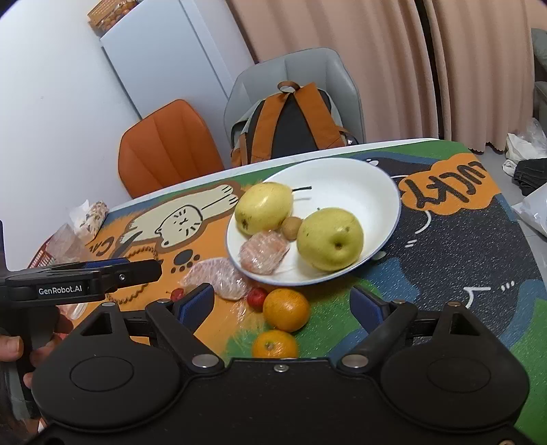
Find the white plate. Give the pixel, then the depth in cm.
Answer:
(359,182), 31.5 cm

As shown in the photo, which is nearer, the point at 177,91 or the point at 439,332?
the point at 439,332

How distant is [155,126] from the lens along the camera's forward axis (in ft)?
3.343

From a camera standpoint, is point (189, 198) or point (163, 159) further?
point (163, 159)

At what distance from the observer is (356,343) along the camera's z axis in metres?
0.200

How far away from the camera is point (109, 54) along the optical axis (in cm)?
82.5

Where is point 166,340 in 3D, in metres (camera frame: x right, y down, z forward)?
(-0.034, 0.034, 0.065)

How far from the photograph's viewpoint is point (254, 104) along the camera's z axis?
30.73 inches

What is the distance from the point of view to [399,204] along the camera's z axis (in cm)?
24.1

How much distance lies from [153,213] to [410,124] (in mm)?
1490

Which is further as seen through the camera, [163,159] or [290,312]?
[163,159]

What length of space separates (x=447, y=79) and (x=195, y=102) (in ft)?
4.546

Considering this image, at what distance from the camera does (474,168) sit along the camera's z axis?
0.288m

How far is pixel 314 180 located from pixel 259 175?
0.485ft

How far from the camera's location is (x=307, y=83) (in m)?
0.713

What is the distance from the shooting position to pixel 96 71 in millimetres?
821

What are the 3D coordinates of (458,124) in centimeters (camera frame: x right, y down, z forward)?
(110.7, -63.3, 121.7)

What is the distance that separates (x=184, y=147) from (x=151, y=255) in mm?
775
